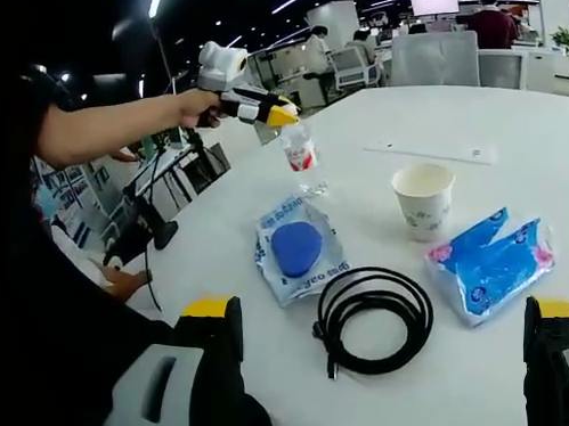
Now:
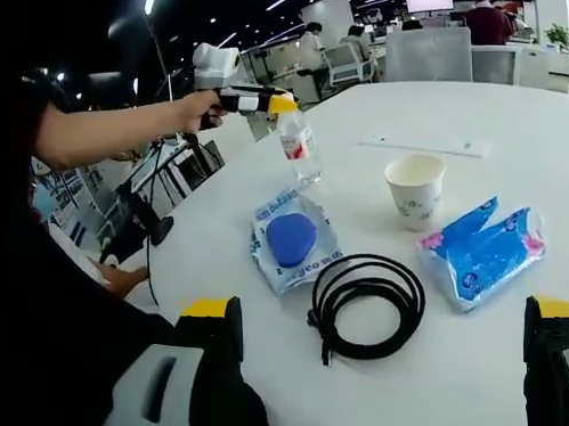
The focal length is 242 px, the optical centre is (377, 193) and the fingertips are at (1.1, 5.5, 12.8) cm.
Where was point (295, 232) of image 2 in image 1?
[301, 242]
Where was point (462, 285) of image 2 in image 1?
[471, 299]
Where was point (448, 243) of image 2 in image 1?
[457, 256]
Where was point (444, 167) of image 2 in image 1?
[453, 177]
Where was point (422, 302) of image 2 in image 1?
[430, 317]
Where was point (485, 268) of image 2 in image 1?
[494, 281]
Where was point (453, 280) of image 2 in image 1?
[462, 295]
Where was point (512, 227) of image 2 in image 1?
[522, 239]
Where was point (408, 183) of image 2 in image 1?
[417, 194]
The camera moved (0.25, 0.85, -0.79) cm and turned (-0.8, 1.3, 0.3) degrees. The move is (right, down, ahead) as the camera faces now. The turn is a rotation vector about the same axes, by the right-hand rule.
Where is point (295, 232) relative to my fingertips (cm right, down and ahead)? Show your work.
Match in image 1: (301, 242)
Lens distortion: small
With the camera's turn undone = (301, 242) rotated by (0.8, -1.3, -0.3) degrees = (295, 239)
Disparity in y = 239 - 232 = 7 px, too small to triangulate
Depth by eye ≈ 35.6 cm
Right of the camera ≈ -12.6 cm
Down from the camera ≈ 6.1 cm
Offset = (right, down, depth) - fingertips = (-12.6, 6.1, 35.6) - (1.1, 5.5, 12.8) = (-13.7, 0.6, 22.8) cm
Is that point where the fingertips would close? no
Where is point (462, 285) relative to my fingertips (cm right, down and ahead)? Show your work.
Match in image 1: (471, 299)
Lens distortion: too large to triangulate
Depth by eye ≈ 22.3 cm
Right of the camera ≈ 8.6 cm
Down from the camera ≈ 9.3 cm
Offset = (right, down, depth) - fingertips = (8.6, 9.3, 22.3) - (1.1, 5.5, 12.8) = (7.5, 3.8, 9.5) cm
Is that point where the fingertips would close? no
